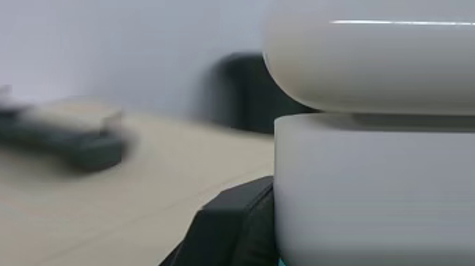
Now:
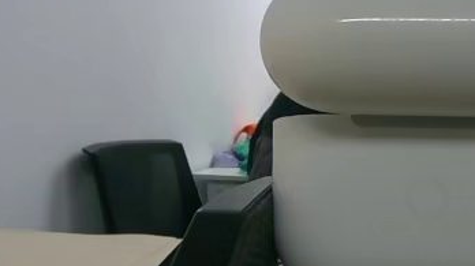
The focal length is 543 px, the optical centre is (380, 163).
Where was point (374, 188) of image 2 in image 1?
moved
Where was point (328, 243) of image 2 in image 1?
moved
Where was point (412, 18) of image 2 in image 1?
moved
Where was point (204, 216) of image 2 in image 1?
on the gripper
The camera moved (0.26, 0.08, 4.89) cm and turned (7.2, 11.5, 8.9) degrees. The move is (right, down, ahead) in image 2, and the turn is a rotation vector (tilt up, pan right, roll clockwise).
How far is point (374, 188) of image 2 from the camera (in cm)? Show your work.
Same point in image 1: it moved, so can't triangulate
Depth by eye ≈ 8.5 cm
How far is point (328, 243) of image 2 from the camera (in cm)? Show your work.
Same point in image 1: it moved, so can't triangulate
Depth by eye ≈ 8.7 cm
